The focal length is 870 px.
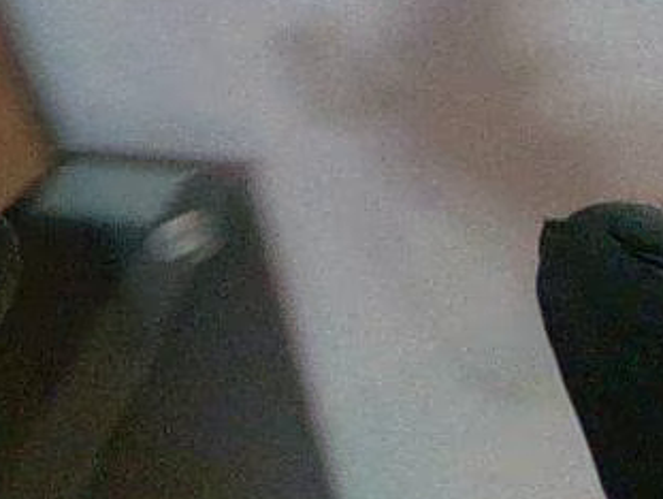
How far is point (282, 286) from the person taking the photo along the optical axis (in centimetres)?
58.2

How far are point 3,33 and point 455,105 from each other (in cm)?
24.6

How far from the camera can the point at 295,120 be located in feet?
1.56

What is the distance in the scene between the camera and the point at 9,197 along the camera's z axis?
0.48 meters

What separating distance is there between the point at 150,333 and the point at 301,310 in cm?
19.4

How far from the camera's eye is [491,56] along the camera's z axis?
41.4cm

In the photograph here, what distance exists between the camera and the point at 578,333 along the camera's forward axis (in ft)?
0.32

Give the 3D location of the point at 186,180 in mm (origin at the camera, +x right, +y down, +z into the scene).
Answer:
(-84, -40, 499)

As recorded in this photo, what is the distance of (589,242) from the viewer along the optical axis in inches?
3.74

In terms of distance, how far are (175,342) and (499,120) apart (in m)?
0.20

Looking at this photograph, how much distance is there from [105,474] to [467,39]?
0.864ft

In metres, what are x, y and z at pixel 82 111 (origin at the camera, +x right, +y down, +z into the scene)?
(-0.152, -0.084, 0.515)

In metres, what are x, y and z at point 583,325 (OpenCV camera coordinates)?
(0.026, 0.008, 0.096)

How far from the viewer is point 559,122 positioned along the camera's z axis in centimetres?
43.1

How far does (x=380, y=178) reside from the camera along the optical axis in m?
0.49

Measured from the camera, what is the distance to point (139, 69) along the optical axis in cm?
47.8
